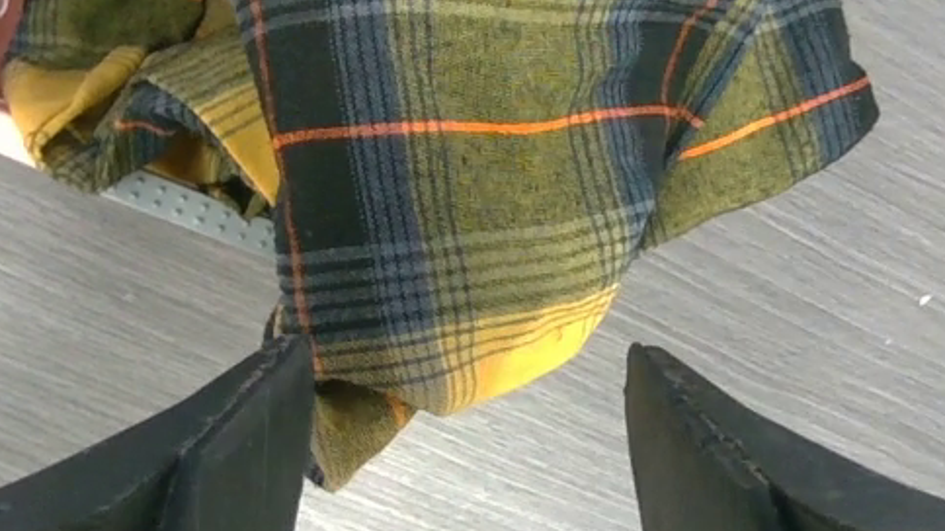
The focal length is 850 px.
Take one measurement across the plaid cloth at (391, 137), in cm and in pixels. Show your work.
Actual size ~ 20.6 cm
Edges: (26, 137), (860, 137)
Apparent size = 860 - 26 = 834 px
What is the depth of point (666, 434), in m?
0.120
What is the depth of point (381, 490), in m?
0.341
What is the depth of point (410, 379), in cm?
17.2
